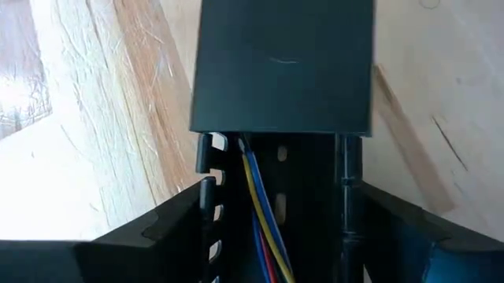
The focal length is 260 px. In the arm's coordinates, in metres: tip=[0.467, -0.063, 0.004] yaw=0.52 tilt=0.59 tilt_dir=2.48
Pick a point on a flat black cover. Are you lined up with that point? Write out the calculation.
Flat black cover: at (284, 67)
Where the gripper would land: (277, 187)
Gap right in the picture ≈ 0.010 m
Gap up in the picture ≈ 0.032 m
Picture right, in the arm's axes = (cos(yaw), sin(yaw)) = (cos(0.52), sin(0.52)) = (0.868, 0.497)
Picture up, in the arm's axes = (-sin(yaw), cos(yaw)) = (-0.497, 0.868)
Move = gap right × picture right + gap up × picture up = 0.010 × (0.868, 0.497) + 0.032 × (-0.497, 0.868) = (-0.007, 0.033) m
Target = tip + move = (0.467, -0.063) + (-0.007, 0.033) = (0.460, -0.030) m
Length of the move = √((-0.007)² + 0.033²) = 0.034 m
Lined up (within 0.02 m)? 0.034 ≥ 0.02, so no
